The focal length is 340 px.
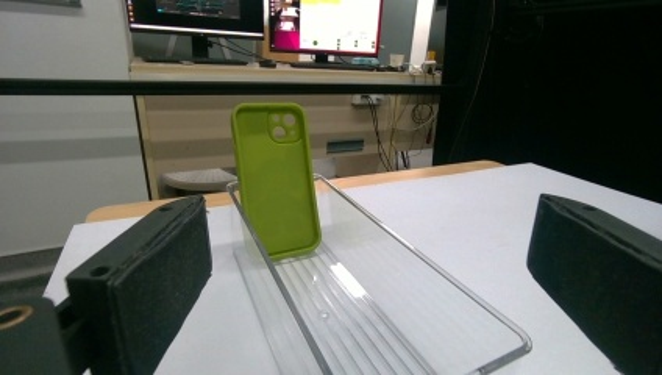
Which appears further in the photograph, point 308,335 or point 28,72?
point 28,72

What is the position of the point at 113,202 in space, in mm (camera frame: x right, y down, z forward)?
(-866, 61, 1332)

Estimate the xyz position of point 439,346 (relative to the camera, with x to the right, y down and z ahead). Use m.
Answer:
(0.070, 0.103, 0.218)

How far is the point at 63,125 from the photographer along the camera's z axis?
45.86 inches

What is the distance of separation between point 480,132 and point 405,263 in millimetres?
1545

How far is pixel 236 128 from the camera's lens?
1.053 ft

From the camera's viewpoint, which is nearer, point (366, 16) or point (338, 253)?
point (338, 253)

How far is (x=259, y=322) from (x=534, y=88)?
1.58m

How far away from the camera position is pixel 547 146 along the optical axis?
140.8 centimetres

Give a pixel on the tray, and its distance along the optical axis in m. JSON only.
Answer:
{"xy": [467, 313], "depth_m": 0.191}

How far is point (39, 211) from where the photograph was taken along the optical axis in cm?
123.2

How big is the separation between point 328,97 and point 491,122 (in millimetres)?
779

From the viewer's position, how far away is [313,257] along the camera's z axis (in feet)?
1.13

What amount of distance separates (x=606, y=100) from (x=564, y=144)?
0.21 metres

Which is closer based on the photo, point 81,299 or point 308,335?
point 81,299

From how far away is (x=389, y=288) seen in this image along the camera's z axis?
0.861 ft

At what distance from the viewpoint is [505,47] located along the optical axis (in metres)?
1.47

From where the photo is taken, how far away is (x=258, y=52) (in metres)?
2.01
